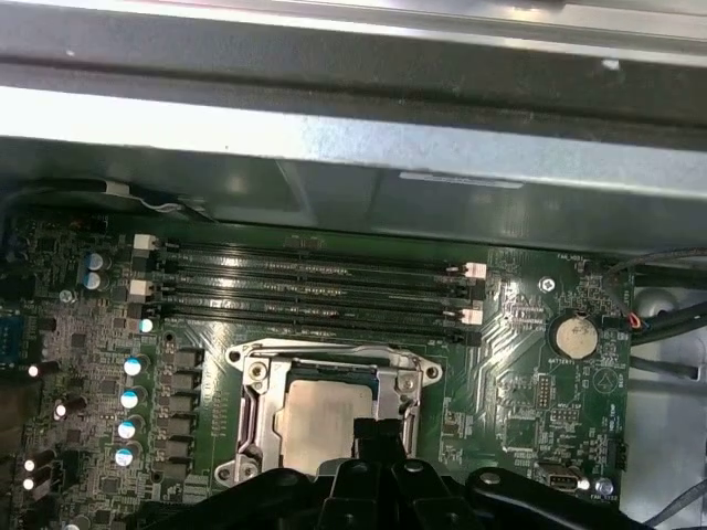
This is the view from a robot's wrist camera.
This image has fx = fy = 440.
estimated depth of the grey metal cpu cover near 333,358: 20.6 centimetres
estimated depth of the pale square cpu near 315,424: 19.9 centimetres
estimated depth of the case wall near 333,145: 6.1 centimetres
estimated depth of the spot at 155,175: 14.6 centimetres
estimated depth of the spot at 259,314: 20.7 centimetres
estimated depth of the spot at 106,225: 20.9 centimetres
